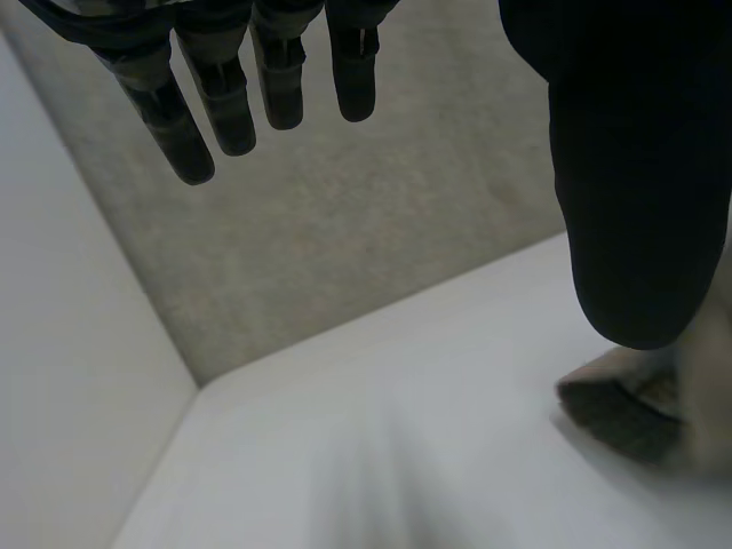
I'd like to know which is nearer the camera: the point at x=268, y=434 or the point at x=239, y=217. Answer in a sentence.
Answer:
Pretty sure it's the point at x=268, y=434.
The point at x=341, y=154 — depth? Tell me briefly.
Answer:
70.4 centimetres from the camera.
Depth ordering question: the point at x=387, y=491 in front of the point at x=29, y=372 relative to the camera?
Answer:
yep
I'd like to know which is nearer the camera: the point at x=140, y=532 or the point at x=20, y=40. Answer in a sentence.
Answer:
The point at x=140, y=532 is closer.
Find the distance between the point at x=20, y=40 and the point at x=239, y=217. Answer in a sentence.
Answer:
That's roughly 38.2 centimetres.
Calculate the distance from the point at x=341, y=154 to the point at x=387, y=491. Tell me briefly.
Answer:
Roughly 51.1 centimetres in a straight line.
